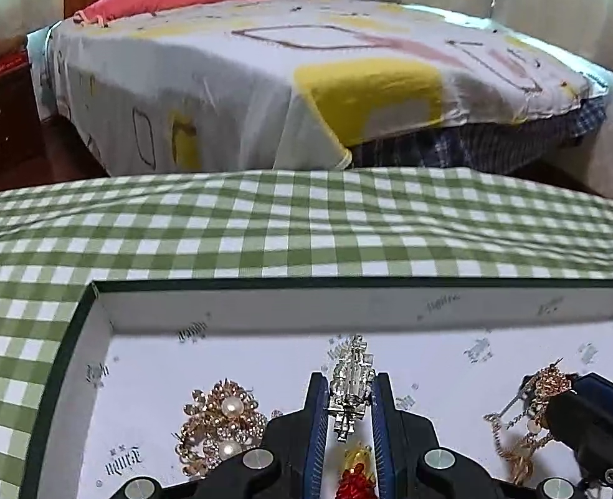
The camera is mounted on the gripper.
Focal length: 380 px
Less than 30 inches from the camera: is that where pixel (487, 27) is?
No
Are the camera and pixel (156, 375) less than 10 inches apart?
Yes
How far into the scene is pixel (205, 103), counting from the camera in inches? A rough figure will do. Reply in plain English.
The photo places pixel (205, 103) at a depth of 17 inches.
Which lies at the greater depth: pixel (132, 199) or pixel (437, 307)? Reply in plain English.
Between pixel (132, 199) and pixel (437, 307), the one lying at greater depth is pixel (132, 199).
